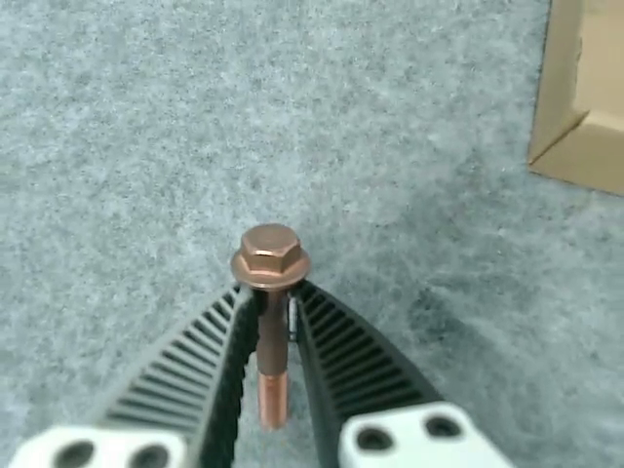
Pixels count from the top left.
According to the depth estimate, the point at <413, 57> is 201 mm from the camera.
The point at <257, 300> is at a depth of 115 mm.
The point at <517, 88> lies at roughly 191 mm from the camera.
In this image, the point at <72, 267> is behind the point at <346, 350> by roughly 80 mm.
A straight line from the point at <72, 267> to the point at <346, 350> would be 130 mm long.
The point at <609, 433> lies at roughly 140 mm from the camera.
